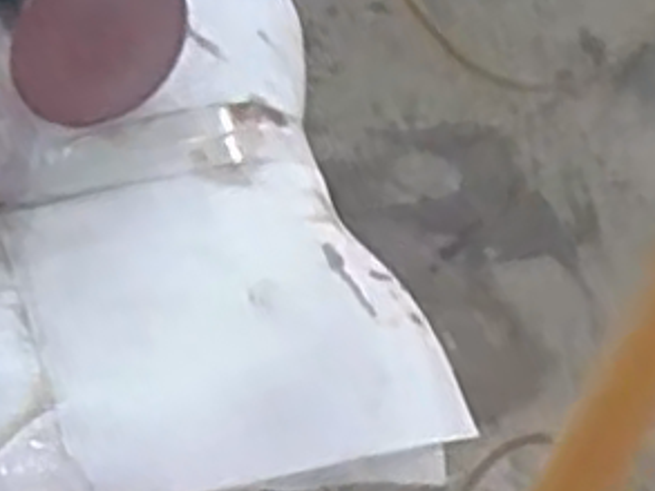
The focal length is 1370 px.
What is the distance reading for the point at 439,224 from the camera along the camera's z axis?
1764 mm

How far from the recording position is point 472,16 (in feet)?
6.462

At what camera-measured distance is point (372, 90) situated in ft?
6.087

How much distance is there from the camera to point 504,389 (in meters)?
1.658

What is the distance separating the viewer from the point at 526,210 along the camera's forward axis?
175.0 centimetres

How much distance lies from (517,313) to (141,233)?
3.042ft

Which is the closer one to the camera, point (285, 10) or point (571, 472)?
point (571, 472)

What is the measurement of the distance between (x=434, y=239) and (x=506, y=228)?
90mm

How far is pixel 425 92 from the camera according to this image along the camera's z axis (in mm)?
1854

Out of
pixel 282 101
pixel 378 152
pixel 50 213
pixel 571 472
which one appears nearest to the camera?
pixel 571 472

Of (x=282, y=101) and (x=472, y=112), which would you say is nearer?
(x=282, y=101)

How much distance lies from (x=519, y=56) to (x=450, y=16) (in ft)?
0.377

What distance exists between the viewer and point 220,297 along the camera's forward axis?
819 mm

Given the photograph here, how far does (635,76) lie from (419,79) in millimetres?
314

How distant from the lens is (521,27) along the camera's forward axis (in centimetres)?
196.4

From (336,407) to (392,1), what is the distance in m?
1.136

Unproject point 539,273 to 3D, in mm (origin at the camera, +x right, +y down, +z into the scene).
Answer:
(258, 33, 1716)

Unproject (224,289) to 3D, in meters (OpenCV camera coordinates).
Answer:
(-0.062, 0.026, 0.825)

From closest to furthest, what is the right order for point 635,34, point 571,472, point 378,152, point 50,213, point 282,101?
1. point 571,472
2. point 50,213
3. point 282,101
4. point 378,152
5. point 635,34

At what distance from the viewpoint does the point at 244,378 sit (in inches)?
31.50

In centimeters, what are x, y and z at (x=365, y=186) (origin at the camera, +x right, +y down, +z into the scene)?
(4.9, -7.7, 178.6)

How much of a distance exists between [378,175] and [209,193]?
93.5 centimetres
